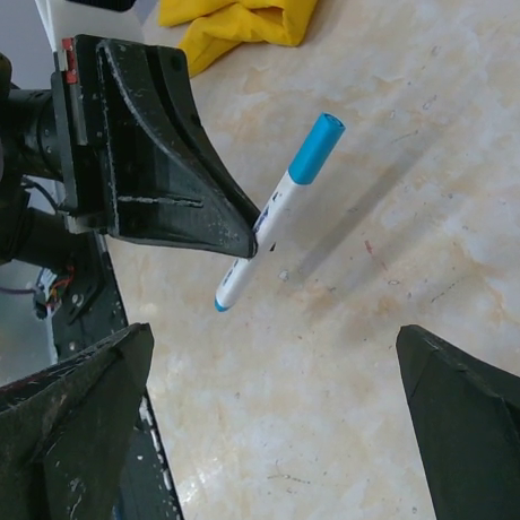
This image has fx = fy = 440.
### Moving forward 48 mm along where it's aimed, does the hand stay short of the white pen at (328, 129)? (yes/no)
Yes.

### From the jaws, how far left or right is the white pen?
21 mm right.

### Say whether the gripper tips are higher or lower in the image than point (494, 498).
Higher.

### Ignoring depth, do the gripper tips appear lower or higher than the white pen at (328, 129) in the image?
Lower.

